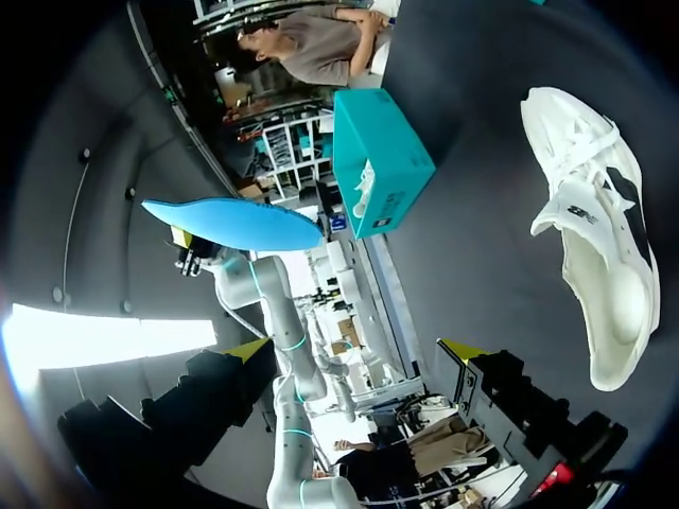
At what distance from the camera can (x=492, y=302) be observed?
359 millimetres

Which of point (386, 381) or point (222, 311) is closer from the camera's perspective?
point (386, 381)

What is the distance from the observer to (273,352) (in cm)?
11.5

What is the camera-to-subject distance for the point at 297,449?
15.56 inches

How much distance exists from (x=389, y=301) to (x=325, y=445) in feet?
16.787

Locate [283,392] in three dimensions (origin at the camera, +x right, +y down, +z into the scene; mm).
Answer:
(-222, 404, 571)

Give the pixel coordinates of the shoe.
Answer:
[594, 244]

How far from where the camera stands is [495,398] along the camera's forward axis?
0.053 m

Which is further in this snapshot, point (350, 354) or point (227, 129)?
point (350, 354)

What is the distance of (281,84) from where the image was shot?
3.937m

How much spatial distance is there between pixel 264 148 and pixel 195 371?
12.626ft

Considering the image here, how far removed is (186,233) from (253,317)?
504.4cm

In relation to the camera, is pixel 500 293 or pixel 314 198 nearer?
pixel 500 293

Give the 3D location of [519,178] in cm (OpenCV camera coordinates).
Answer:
(22.4, -11.3, 23.1)

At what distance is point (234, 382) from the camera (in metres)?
0.071

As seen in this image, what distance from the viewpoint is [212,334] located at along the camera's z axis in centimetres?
211.9

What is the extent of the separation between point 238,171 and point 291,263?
2260 mm

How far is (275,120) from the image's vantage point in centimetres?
267.3
